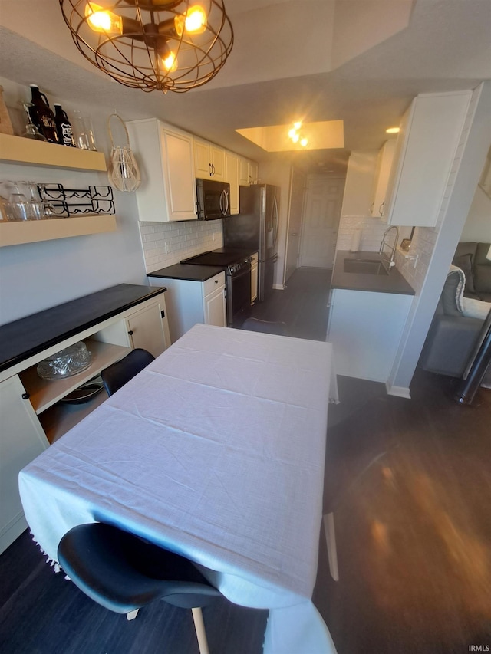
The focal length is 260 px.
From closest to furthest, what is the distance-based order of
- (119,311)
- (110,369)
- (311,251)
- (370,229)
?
1. (110,369)
2. (119,311)
3. (370,229)
4. (311,251)

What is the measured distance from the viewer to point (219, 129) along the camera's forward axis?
239 cm

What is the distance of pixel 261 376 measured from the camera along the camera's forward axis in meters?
1.30

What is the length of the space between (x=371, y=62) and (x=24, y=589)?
2966 millimetres

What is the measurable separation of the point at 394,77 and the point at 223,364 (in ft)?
6.00

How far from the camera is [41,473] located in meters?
0.83

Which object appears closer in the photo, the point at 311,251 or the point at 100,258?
the point at 100,258

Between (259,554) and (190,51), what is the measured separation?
227cm

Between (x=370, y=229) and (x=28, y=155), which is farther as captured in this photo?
(x=370, y=229)

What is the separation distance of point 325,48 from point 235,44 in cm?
48

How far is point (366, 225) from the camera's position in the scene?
407 centimetres

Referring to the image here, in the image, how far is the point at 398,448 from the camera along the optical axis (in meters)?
1.84

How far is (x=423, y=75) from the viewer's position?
56.1 inches

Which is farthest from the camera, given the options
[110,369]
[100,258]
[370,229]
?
[370,229]

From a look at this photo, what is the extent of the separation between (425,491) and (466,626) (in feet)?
1.87

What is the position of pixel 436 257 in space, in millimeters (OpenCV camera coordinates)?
(1338, -490, 1855)

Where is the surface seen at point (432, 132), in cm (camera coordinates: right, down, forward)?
(124, -129, 176)

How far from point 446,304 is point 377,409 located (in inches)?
44.1

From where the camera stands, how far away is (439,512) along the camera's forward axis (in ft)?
4.79

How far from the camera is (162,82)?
901 mm

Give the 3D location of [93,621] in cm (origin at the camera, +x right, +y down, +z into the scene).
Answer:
(-63, 123, 110)

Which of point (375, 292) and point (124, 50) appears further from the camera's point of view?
point (375, 292)

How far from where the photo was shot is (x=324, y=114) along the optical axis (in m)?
2.05
